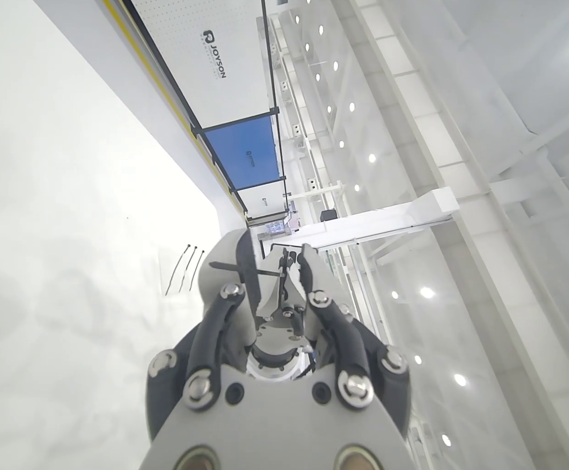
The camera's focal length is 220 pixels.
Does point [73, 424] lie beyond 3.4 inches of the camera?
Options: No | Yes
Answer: Yes
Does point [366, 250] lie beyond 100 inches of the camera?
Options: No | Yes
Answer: Yes
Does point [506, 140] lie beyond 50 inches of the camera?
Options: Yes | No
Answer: Yes
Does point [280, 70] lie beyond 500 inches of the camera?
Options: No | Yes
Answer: No
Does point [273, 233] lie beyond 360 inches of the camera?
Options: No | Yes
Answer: No
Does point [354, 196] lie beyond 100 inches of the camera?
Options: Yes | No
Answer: Yes
